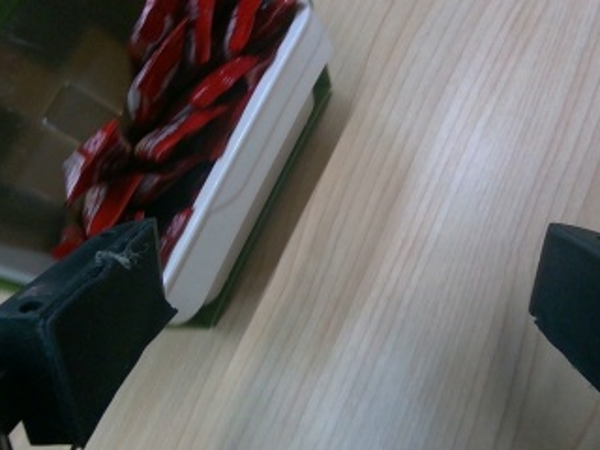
**Question:** Distance between the spot at column 165, row 149 and the red packets located at column 179, row 100 please
A rough figure will do.
**Answer:** ~2 centimetres.

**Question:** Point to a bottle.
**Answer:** Not in frame.

**Question:** How far is the spot at column 467, row 357 from where the picture was taken? A rough figure will do.
**Answer:** ~13 centimetres.

**Question:** Find the distance between the spot at column 300, row 156 and the camera. A rough figure will do.
**Answer:** ~21 centimetres.

